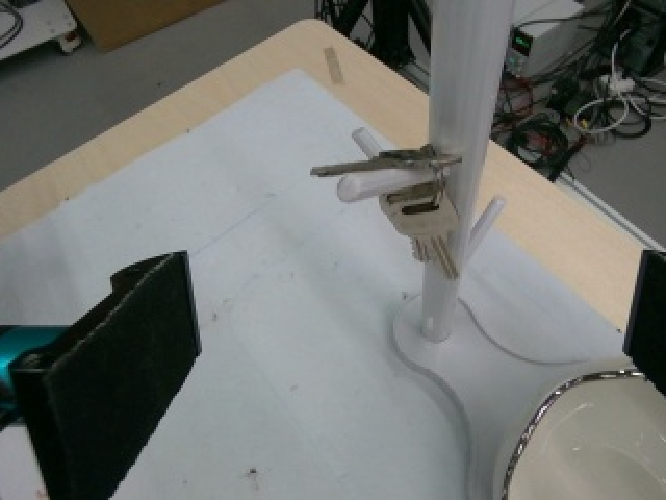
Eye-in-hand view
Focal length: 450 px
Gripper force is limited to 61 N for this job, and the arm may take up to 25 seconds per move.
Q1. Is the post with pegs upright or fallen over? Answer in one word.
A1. Upright

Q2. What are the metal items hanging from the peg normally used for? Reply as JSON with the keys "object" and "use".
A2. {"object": "keys", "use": "opening and closing locks"}

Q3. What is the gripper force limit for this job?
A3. 61 N

Q4. i need the depth for pixel <277, 286>
A4. 14.0 inches

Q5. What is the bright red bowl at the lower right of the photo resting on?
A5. The bowl at the lower right is white or cream with a silvery rim, not bright red, and it's on the table.

Q6. does pixel <573, 46> sit further than 30 inches away from the lens
(yes/no)
A6. yes

Q7. Give me the depth of pixel <619, 119>.
A7. 44.7 inches

Q8. Which object has the greater depth, the white bowl near <610, 446> or the white stand near <463, 157>?
A8. the white bowl

